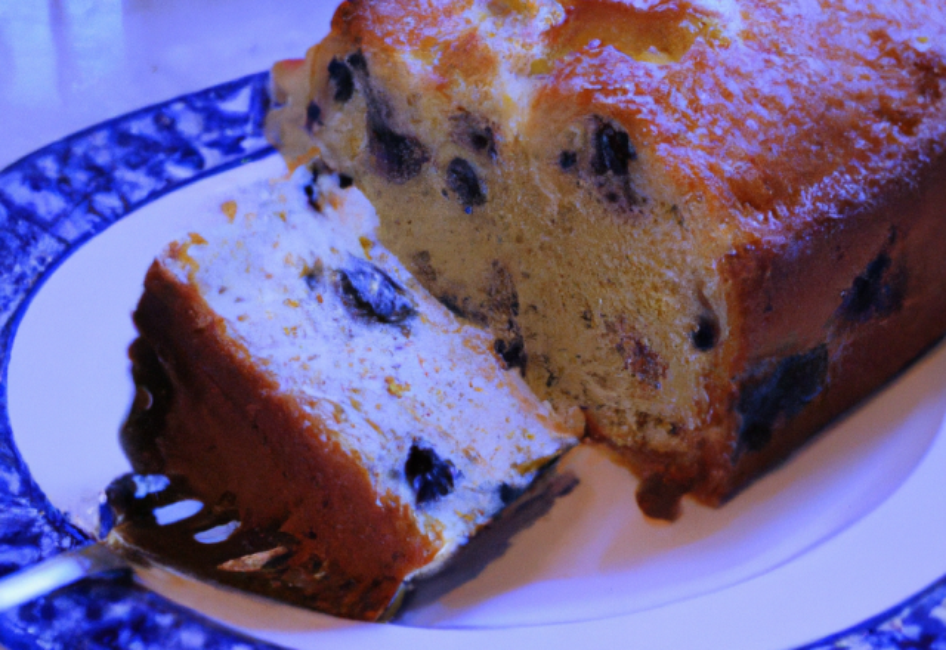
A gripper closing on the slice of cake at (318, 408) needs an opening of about 8.0 centimeters.
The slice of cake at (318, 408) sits 27.1 centimeters from the camera.
